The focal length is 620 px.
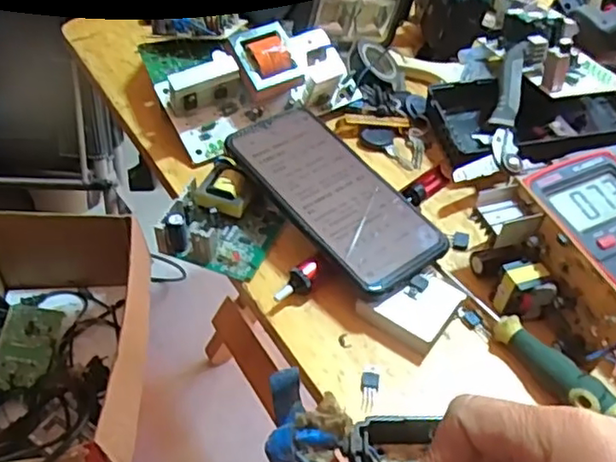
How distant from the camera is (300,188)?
1.409 feet

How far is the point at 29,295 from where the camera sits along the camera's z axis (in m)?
1.04

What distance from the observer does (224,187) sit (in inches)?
17.54

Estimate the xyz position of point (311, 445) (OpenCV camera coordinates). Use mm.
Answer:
(2, 106, 308)

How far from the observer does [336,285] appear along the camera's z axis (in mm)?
409

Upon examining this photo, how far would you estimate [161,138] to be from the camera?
1.732ft

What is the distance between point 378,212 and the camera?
42.2cm

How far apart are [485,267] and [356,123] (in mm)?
176

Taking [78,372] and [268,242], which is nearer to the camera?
[268,242]

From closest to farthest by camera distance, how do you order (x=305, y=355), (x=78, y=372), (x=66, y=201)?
(x=305, y=355) → (x=78, y=372) → (x=66, y=201)

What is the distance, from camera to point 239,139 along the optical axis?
449 millimetres

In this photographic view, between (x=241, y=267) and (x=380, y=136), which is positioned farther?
(x=380, y=136)

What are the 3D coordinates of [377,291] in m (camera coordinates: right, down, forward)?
(0.044, 0.038, 0.390)

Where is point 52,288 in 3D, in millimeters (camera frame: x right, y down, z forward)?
(-436, 98, 1060)

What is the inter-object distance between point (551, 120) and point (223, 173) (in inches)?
11.41

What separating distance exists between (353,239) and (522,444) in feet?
0.66

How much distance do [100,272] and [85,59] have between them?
0.54m

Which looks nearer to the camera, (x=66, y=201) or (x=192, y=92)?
(x=192, y=92)

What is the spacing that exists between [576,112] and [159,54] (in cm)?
36.5

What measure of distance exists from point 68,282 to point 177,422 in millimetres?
323

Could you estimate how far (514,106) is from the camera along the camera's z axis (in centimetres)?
49.2

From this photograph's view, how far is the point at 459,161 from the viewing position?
0.49 meters

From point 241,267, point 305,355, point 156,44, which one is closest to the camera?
point 305,355
